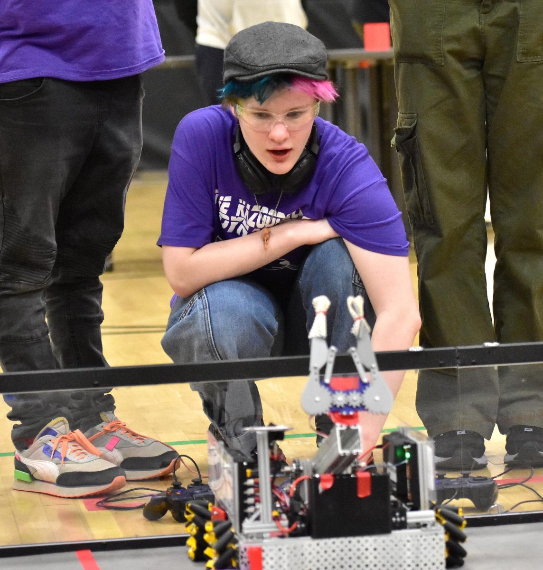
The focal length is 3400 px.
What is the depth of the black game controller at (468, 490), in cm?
597.9
